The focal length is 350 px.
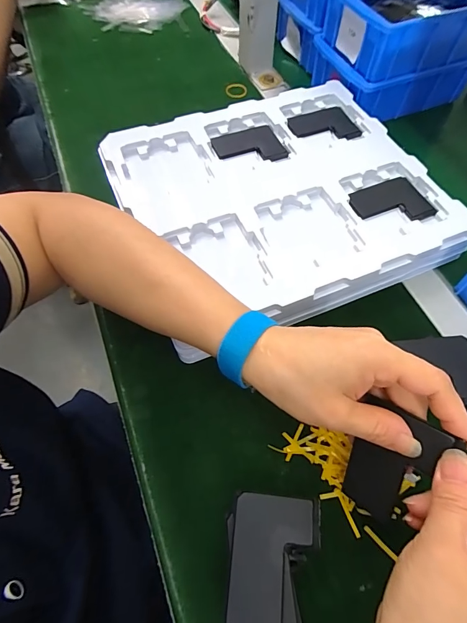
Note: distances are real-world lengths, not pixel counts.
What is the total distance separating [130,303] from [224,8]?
675 mm

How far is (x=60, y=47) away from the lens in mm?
573

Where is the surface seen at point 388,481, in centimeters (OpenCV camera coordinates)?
(10.5, 11.5, 23.8)

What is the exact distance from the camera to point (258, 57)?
21.21 inches

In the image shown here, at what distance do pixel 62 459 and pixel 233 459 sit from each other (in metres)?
0.138

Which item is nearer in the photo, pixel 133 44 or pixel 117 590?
pixel 117 590

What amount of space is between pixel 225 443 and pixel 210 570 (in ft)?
0.277

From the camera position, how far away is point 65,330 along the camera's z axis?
3.712ft

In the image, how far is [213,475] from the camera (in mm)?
273

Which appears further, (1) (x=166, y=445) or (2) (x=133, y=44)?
(2) (x=133, y=44)

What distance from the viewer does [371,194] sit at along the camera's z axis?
387 millimetres

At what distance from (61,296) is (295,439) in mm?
1064

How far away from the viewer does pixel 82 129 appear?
47.6cm

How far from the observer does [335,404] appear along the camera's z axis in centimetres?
20.2

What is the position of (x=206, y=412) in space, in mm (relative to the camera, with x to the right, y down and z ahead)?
(-23, 85, 295)

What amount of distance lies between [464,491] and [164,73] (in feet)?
2.028

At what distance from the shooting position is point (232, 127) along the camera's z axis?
1.421ft

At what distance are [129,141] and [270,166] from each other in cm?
16.3

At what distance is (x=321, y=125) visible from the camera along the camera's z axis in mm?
443

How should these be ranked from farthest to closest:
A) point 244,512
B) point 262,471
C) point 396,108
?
point 396,108
point 262,471
point 244,512

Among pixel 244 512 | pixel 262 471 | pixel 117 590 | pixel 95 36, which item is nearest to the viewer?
pixel 244 512

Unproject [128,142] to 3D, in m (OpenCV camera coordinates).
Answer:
(-0.120, -0.192, 0.407)

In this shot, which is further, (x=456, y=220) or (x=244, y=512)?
(x=456, y=220)
